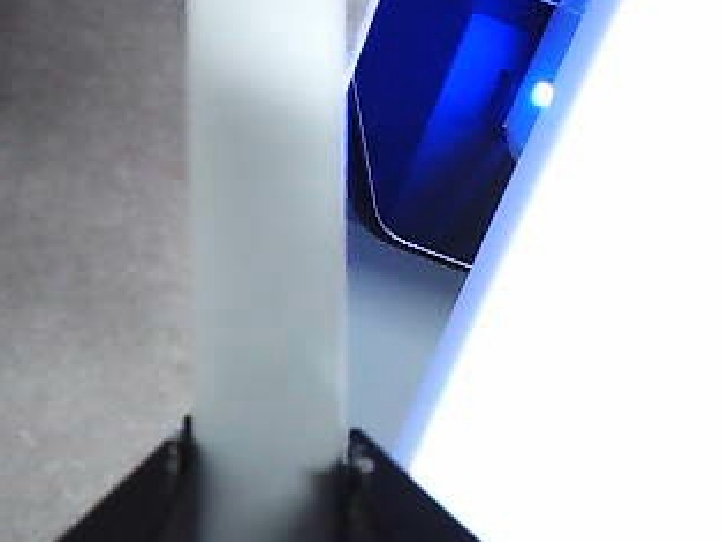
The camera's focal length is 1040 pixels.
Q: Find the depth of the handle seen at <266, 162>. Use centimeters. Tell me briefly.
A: The depth of the handle seen at <266, 162> is 11.5 cm.
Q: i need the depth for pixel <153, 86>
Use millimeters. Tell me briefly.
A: The distance between the lens and pixel <153, 86> is 233 mm.
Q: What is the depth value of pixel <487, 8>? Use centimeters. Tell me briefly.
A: Along the camera's viewing axis, pixel <487, 8> is 91.7 cm out.
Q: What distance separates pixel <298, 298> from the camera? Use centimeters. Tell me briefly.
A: Measured from the camera, pixel <298, 298> is 11.7 cm away.
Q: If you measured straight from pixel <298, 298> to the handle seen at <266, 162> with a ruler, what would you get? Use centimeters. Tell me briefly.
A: A straight line from pixel <298, 298> to the handle seen at <266, 162> would be 1.6 cm long.
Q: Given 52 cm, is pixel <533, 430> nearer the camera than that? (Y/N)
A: Y
